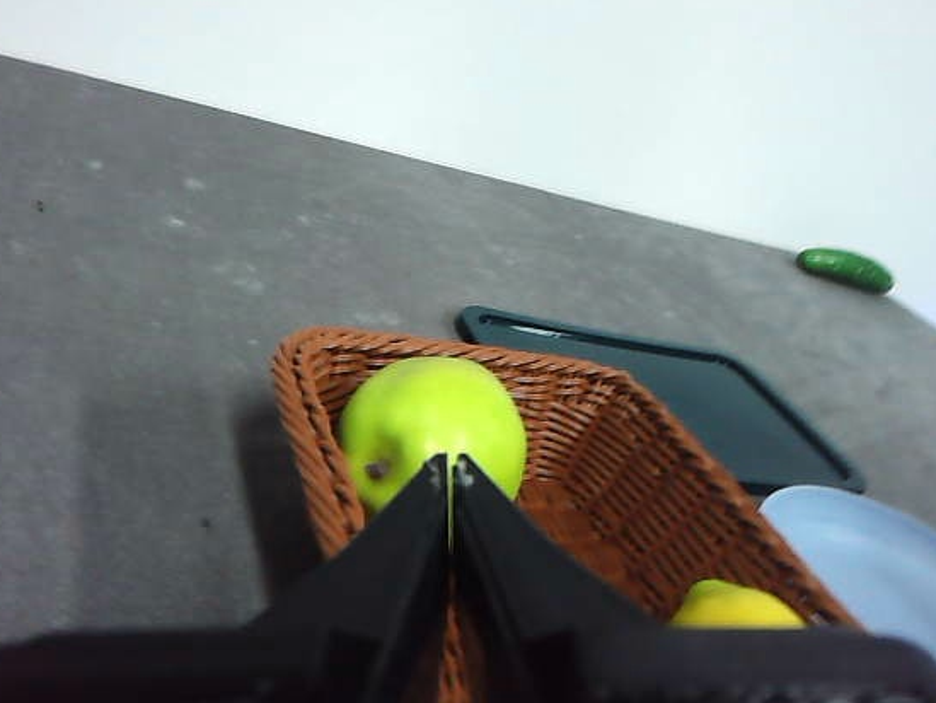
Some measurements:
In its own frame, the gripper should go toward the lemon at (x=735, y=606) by 9.5cm right and 10.8cm down.
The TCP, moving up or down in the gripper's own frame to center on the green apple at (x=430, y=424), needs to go 5.3cm down.
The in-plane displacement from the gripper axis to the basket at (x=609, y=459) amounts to 7.7cm right and 12.2cm down.
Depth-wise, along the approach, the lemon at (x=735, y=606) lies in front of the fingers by 9.6cm.
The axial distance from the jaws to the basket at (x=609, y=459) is 21.5cm.
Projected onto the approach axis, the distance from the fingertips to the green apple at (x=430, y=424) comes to 12.0cm.
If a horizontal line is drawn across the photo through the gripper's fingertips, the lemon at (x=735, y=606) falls below it.
